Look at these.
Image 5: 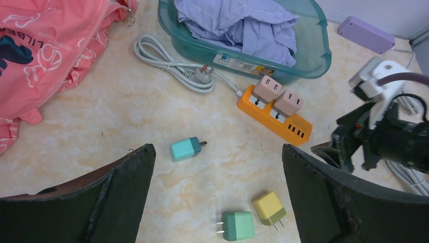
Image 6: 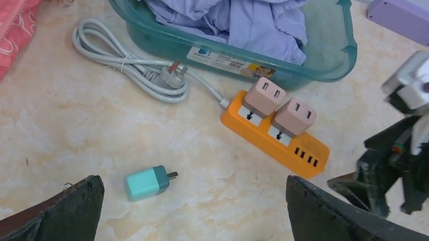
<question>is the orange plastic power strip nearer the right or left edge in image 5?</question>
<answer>right</answer>
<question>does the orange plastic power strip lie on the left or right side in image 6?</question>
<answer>right</answer>
